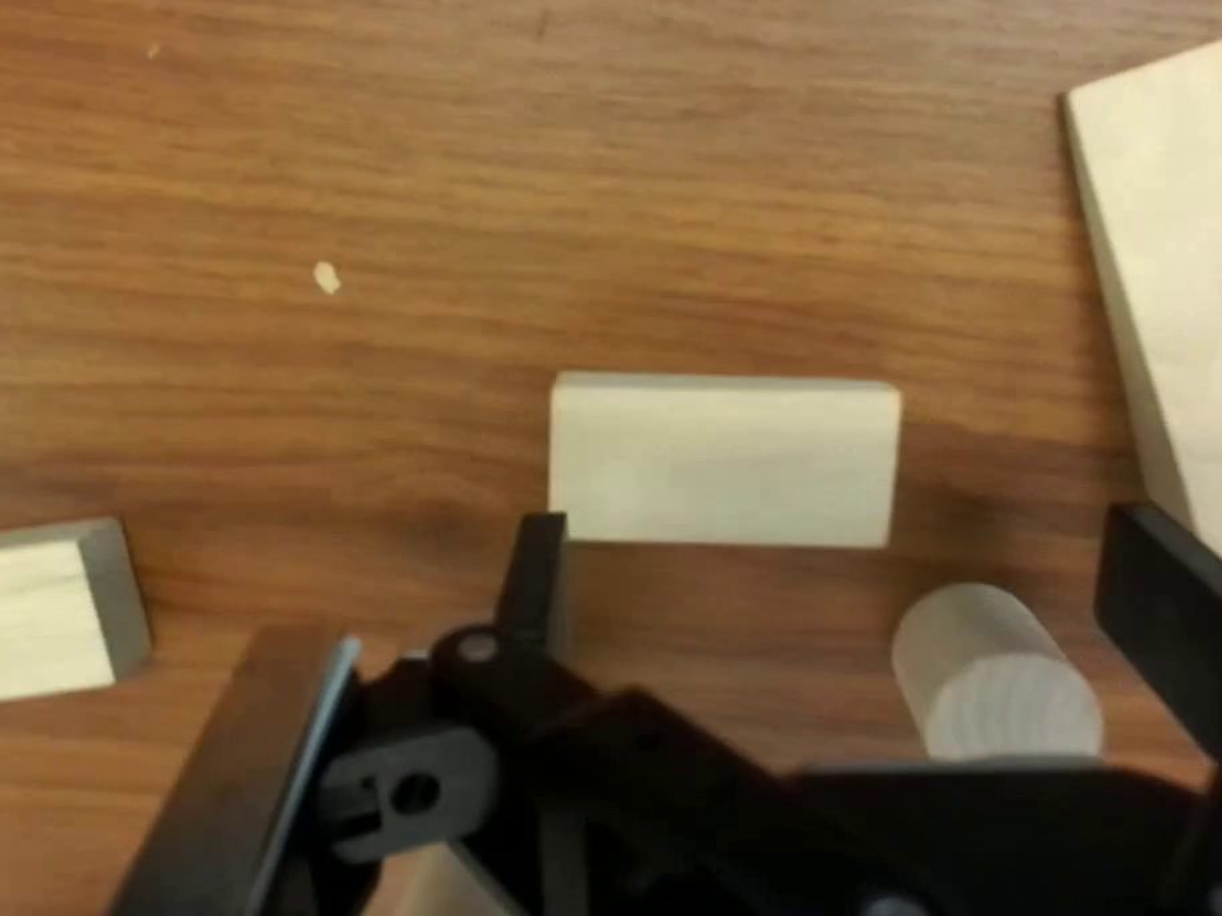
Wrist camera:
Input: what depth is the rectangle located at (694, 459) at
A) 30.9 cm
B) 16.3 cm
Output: B
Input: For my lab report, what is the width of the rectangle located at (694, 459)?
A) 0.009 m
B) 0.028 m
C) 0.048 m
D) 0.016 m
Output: B
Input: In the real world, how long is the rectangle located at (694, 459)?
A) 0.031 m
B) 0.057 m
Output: B
